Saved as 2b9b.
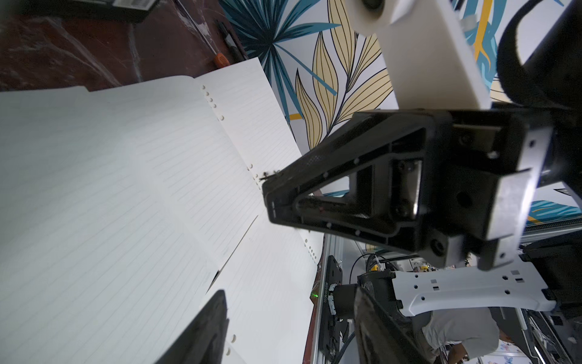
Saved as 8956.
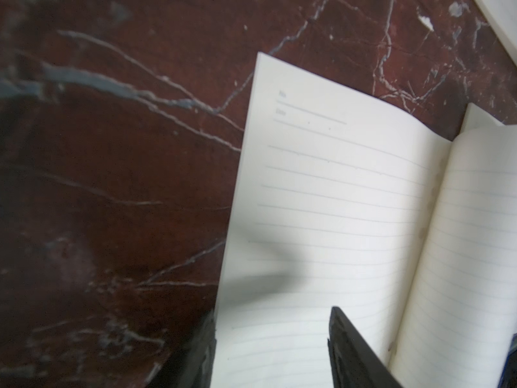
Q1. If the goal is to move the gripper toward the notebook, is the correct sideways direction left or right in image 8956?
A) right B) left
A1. A

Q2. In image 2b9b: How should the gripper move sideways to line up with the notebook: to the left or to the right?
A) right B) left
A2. B

